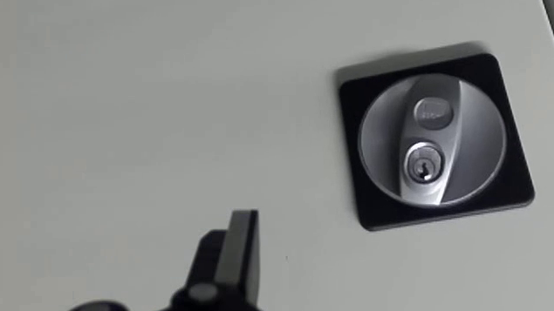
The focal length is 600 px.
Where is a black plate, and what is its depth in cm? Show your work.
Position in the image: (512, 183)
Edges: (346, 150), (515, 121)
Apparent size = √((515 - 346)² + (150 - 121)²) = 171 px
True size ≈ 8.8 cm
Depth = focal length × true size / apparent size = 600 × 8.8 / 171 = 30.9 cm
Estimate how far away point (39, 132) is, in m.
0.363
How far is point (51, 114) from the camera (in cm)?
36.6
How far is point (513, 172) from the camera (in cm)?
29.8
